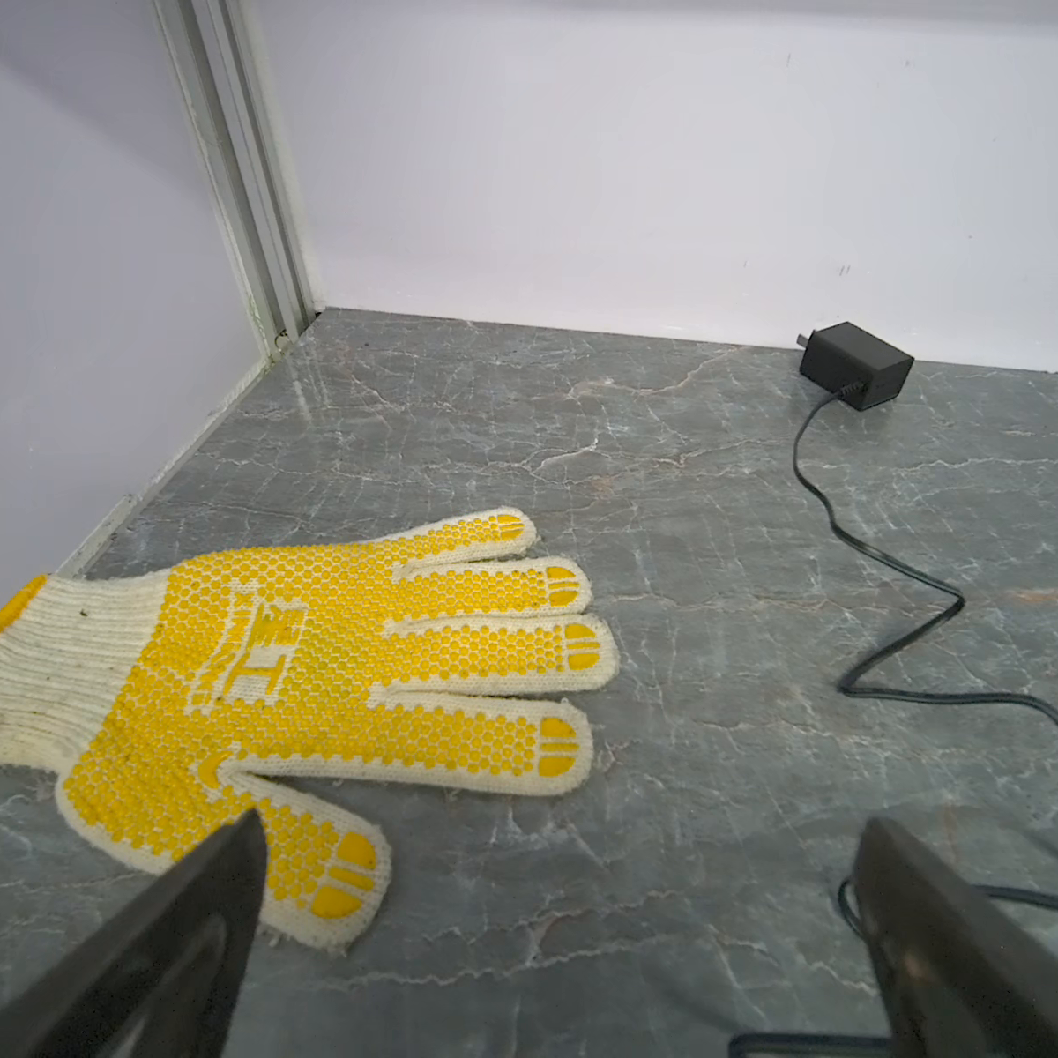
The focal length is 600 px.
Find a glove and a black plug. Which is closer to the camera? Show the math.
Glove: pixel (236, 666), depth ~ 21.9 cm
Black plug: pixel (847, 358), depth ~ 34.5 cm
Comparison: 21.9 < 34.5
Answer: glove
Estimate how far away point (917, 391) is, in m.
0.365
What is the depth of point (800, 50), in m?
0.330
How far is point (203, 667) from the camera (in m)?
0.218
